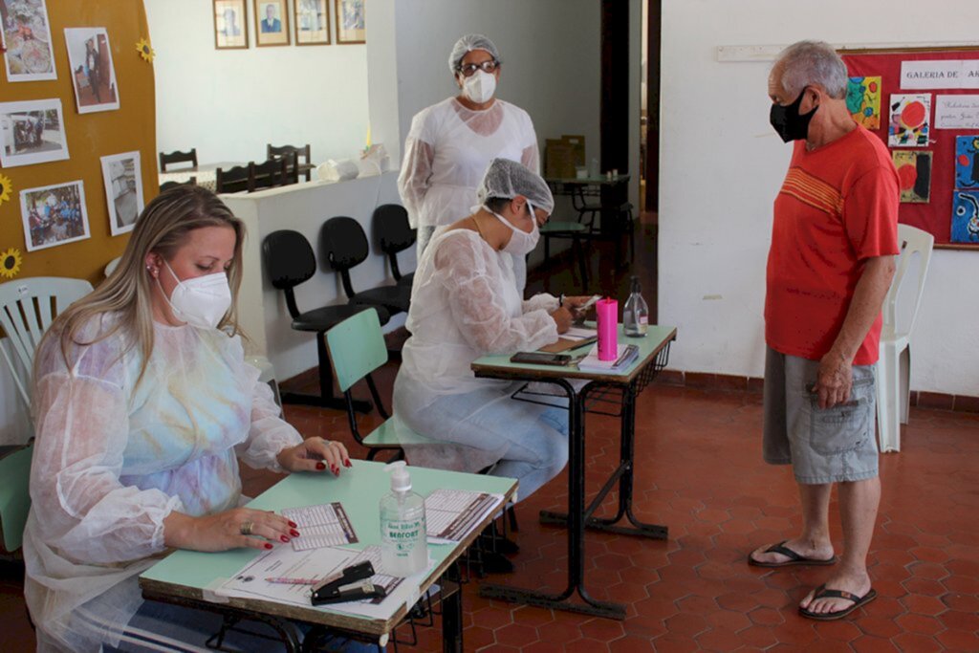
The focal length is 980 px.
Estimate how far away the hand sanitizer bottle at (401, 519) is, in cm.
176.8
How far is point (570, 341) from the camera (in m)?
3.271
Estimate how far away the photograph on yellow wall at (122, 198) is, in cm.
399.6
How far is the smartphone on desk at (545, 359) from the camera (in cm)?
301.6
